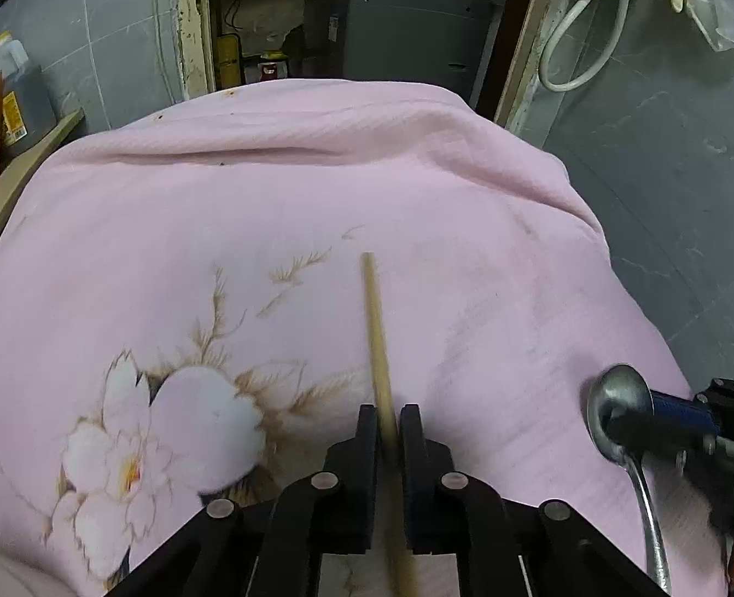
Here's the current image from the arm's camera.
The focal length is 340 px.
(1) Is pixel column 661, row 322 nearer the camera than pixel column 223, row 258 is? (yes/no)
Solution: No
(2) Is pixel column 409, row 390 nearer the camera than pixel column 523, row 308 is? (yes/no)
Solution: Yes
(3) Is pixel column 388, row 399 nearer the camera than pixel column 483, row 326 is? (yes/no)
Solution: Yes
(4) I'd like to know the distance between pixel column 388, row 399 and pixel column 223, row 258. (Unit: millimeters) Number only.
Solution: 103
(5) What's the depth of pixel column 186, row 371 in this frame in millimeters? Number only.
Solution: 120
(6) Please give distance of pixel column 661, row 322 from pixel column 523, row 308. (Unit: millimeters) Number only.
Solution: 679
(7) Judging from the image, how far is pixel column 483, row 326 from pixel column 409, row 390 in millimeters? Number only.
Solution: 47
